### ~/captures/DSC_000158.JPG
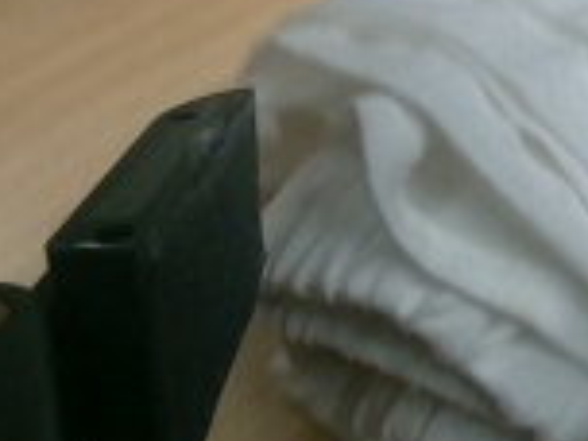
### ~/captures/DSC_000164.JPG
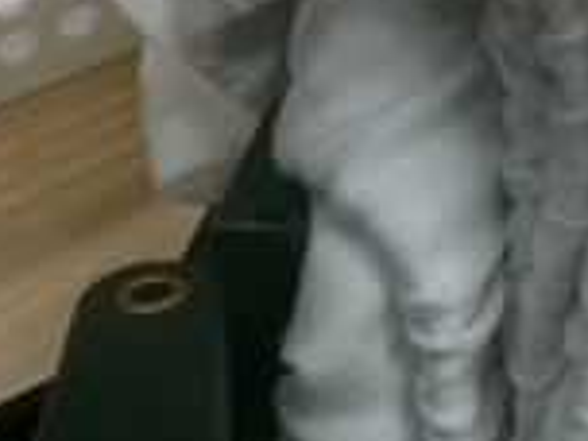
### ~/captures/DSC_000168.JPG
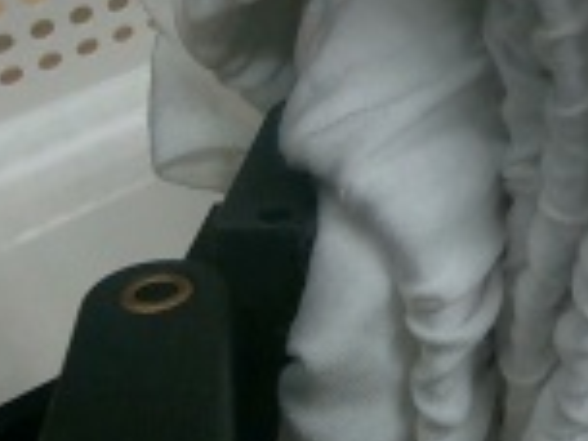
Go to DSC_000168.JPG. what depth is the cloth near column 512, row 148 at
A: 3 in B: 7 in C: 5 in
A
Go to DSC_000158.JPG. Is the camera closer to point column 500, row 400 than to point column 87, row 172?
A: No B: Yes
B
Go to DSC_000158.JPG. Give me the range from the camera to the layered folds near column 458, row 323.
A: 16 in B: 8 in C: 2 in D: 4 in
D
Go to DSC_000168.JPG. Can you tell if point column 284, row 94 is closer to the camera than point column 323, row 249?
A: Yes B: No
B
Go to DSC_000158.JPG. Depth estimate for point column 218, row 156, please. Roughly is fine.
3 in
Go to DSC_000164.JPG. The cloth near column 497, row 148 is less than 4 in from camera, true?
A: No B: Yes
B
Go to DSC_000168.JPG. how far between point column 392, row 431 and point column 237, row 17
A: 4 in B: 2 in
B
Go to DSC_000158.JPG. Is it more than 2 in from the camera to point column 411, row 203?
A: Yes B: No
A
